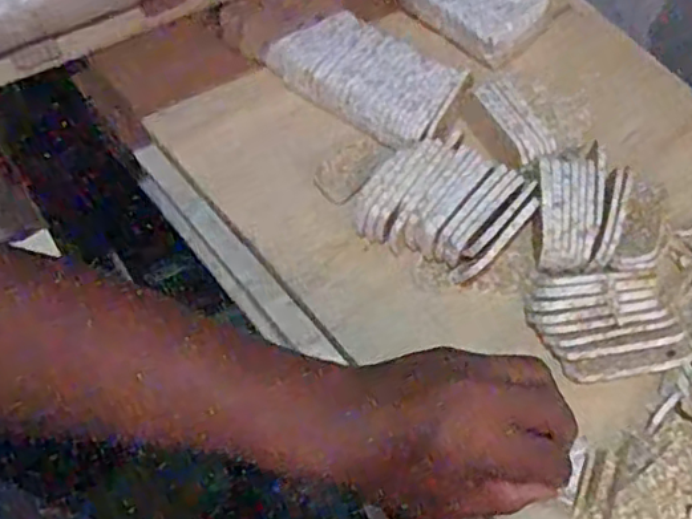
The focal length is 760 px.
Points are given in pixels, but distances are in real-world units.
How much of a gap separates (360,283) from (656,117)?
0.303 m

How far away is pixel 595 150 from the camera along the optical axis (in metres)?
0.587

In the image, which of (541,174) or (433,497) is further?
(541,174)

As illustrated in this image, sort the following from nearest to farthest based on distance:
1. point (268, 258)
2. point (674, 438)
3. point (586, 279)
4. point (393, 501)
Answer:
1. point (393, 501)
2. point (674, 438)
3. point (586, 279)
4. point (268, 258)

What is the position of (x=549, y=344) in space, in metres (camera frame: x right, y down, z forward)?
(0.139, 0.058, 0.503)

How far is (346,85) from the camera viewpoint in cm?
63.5

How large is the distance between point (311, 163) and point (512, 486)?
0.320 meters

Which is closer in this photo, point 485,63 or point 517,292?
point 517,292

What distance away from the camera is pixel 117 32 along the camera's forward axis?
54.4 cm

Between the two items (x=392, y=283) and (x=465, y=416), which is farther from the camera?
(x=392, y=283)

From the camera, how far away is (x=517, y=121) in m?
0.589

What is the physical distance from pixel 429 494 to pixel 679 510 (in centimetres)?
16.5

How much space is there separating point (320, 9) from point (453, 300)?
29.4 cm

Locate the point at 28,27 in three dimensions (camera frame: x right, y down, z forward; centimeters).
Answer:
(-20.3, -15.1, 52.0)

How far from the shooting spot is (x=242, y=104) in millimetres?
657

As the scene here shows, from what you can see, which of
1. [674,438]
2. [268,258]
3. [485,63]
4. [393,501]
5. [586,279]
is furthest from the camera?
[485,63]

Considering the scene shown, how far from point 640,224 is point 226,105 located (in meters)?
0.356

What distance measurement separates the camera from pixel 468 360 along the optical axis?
1.336 feet

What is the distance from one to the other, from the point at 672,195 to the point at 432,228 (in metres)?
0.206

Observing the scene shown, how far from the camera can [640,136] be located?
61.2 centimetres

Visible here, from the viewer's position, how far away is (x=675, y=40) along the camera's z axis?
72.0 centimetres

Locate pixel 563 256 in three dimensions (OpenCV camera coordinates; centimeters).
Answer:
(15.7, -0.2, 52.7)

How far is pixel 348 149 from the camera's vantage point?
61.4cm
